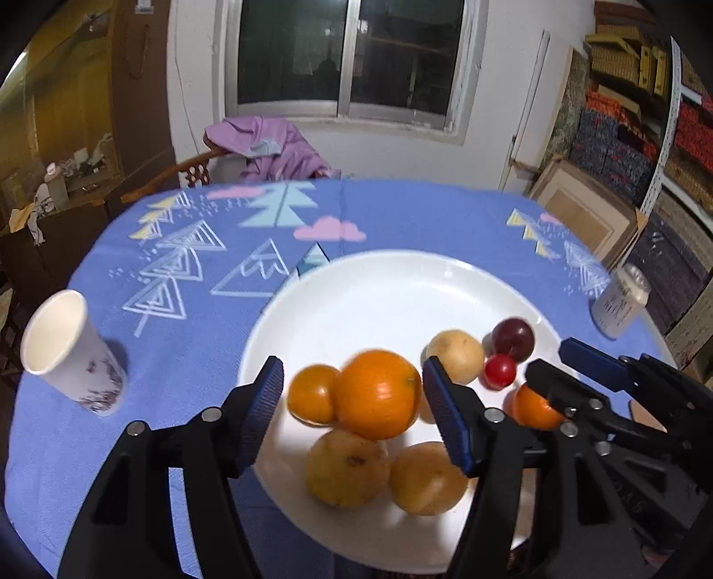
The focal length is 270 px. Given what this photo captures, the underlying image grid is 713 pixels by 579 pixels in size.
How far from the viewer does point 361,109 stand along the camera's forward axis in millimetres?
1073

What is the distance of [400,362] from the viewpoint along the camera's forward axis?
0.451 ft

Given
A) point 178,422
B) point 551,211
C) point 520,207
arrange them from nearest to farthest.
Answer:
point 178,422 → point 520,207 → point 551,211

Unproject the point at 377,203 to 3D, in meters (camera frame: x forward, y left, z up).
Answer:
(0.386, -0.037, 0.132)

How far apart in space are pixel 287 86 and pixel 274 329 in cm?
129.6

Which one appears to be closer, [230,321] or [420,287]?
[230,321]

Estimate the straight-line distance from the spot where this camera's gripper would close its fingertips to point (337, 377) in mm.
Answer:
19

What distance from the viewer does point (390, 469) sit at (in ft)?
0.43

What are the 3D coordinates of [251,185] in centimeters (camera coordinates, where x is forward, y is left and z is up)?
(40.3, 16.4, 17.8)

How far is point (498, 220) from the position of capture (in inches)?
16.03

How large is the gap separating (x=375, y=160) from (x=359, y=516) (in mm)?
1288

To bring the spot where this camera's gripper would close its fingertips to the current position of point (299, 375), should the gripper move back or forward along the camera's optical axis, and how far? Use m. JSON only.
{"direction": "forward", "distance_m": 0.021}

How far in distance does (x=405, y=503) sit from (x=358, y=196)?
381mm

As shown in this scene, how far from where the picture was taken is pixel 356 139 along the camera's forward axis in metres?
1.09

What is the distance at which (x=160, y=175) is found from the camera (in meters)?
0.67

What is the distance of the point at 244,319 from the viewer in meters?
0.23

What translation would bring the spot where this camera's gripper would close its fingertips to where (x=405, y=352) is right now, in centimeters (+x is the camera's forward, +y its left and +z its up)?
(7.9, -4.2, -1.1)

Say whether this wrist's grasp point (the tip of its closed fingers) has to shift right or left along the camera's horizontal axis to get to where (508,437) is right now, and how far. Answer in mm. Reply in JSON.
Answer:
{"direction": "right", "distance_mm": 45}

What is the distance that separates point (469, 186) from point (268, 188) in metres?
1.22

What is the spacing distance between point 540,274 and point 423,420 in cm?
28.7

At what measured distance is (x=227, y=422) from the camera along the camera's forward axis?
72 millimetres

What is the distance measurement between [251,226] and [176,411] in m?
0.24

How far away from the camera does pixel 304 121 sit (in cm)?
103.5

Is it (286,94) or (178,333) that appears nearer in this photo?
(178,333)

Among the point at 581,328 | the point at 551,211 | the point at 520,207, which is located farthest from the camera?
the point at 551,211

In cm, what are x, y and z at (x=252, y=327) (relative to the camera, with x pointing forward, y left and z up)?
(22.0, 8.5, -2.8)

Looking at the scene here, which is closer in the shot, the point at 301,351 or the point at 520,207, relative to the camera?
the point at 301,351
